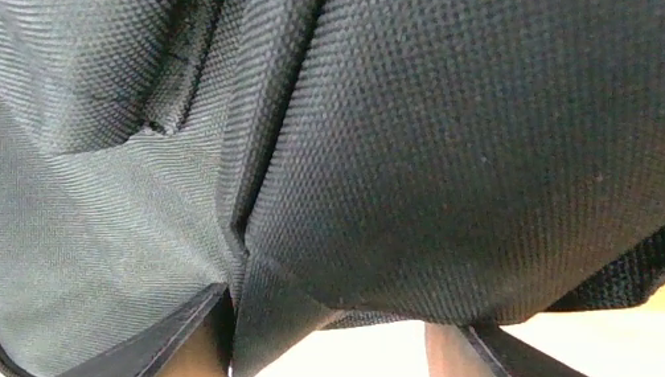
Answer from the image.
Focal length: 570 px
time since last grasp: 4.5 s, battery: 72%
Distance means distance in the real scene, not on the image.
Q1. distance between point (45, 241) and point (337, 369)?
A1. Roughly 107 millimeters.

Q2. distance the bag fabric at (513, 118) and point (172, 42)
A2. Roughly 57 millimeters.

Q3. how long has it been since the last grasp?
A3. 4.5 seconds

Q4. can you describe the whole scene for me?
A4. dark grey or black woven material fills most of the view, with folds and a seam running down it. the tips of the gripper show at the bottom edge, close against the material. a bright, pale surface shows beneath it, with a bit of yellow-orange at the right.

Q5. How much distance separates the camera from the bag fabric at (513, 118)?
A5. Roughly 79 millimeters.

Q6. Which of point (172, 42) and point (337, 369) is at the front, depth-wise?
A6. Point (172, 42).

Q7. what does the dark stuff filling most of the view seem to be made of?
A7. coarse woven fabric

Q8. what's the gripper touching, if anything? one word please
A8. fabric

